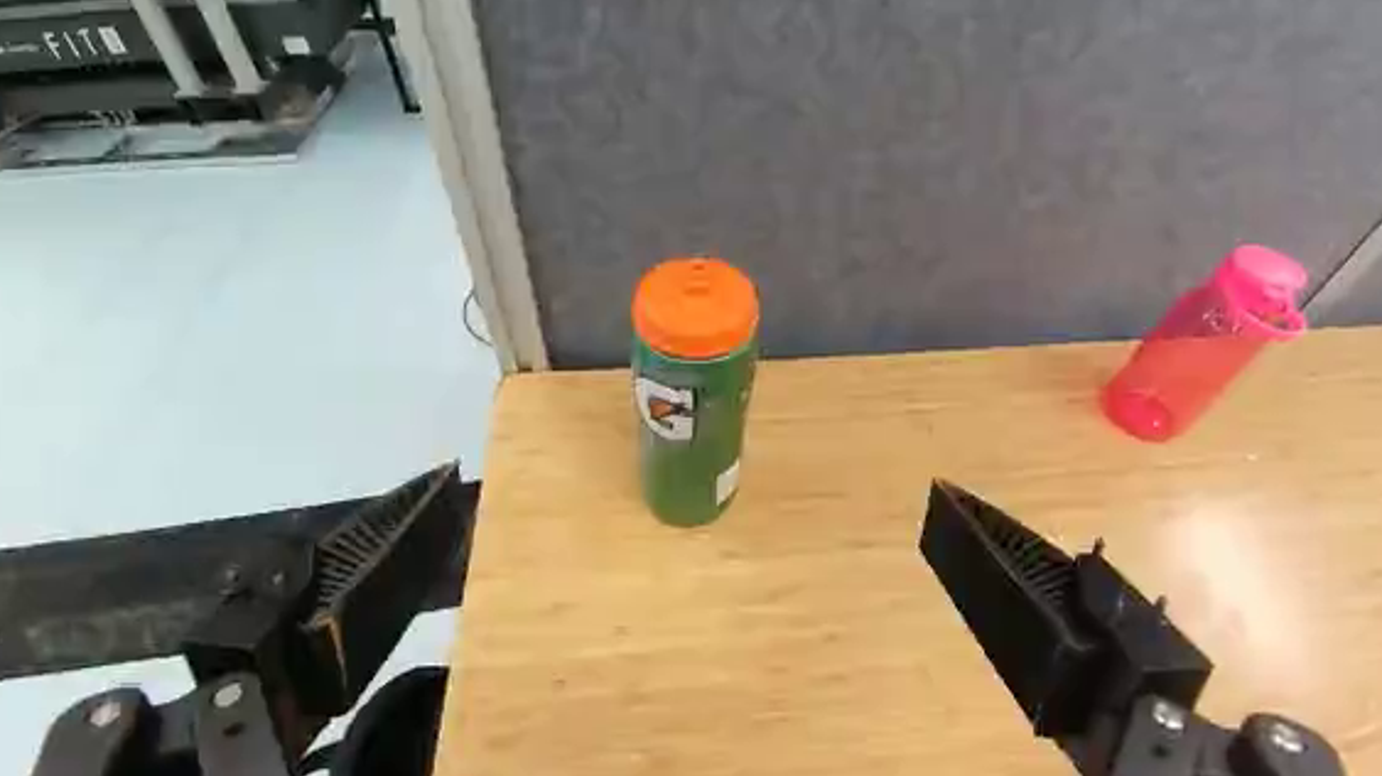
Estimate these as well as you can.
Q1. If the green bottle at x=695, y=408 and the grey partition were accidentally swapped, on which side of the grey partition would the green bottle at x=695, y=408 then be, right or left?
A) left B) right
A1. B

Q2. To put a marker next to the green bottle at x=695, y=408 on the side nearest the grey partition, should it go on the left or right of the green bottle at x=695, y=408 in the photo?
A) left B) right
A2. B

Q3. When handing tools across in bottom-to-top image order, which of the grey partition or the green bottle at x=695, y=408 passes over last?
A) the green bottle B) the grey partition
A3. B

